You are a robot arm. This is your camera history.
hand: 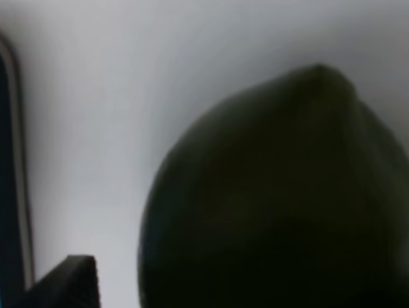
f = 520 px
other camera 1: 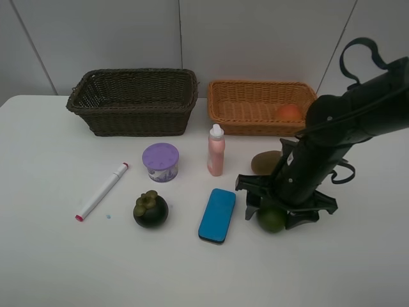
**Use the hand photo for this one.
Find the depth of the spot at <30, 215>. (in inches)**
5.9

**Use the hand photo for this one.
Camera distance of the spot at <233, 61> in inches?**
5.1

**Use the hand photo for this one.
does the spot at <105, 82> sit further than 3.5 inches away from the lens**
yes

